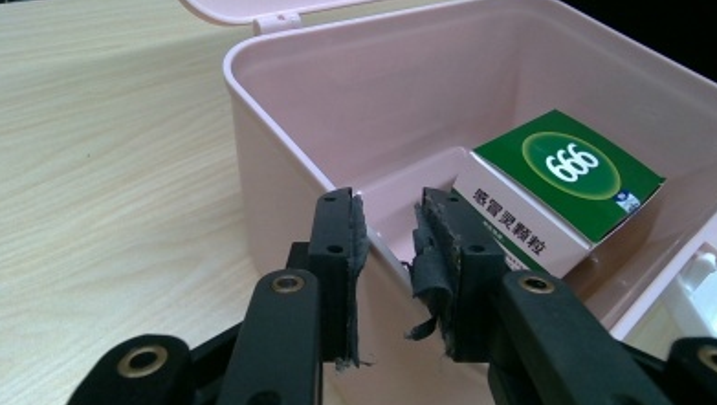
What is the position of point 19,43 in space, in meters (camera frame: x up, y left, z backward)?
(0.139, 0.295, -0.340)

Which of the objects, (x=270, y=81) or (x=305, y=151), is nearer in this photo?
(x=270, y=81)

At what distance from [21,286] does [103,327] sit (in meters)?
0.05

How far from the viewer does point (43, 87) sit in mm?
309

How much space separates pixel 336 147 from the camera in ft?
0.80

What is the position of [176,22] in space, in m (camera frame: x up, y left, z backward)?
(0.184, 0.186, -0.403)

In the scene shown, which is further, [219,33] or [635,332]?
[219,33]

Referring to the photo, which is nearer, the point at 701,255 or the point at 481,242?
the point at 481,242

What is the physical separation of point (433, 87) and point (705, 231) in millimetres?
170

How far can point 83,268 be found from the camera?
0.716 ft

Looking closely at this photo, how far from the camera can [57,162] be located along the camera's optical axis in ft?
0.86

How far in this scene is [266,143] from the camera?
5.17 inches

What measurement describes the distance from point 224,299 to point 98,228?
3.62 inches

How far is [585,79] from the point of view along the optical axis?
248mm

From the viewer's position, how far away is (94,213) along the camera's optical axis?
0.792 ft

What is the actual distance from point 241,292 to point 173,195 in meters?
0.09

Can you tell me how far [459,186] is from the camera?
0.23 meters

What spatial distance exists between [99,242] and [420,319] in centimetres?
21.7

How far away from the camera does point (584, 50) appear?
243 mm

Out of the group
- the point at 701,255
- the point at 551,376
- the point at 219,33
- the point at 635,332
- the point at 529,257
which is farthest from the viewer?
the point at 219,33

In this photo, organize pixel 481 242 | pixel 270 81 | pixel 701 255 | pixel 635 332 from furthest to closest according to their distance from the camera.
pixel 635 332
pixel 270 81
pixel 701 255
pixel 481 242

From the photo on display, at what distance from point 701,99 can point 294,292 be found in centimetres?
24.6

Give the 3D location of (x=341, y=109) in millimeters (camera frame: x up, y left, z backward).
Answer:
(52, 9, -224)
